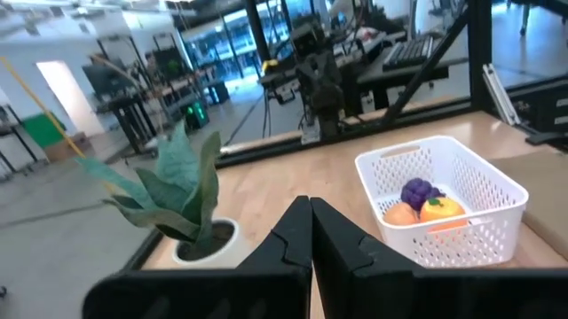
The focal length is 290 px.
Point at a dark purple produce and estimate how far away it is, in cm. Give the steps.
Location: (419, 190)
Opposite edges: (412, 207), (429, 183)
Apparent size = √((429 - 412)² + (207 - 183)²) = 29 px
Real size ≈ 4.2 cm
Distance = focal length · real size / apparent size = 290 · 4.2 / 29 = 42.0 cm
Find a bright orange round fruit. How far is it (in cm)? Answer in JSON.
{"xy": [440, 208], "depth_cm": 35.3}
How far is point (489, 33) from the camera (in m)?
0.598
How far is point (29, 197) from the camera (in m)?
4.138
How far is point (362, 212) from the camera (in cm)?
46.7
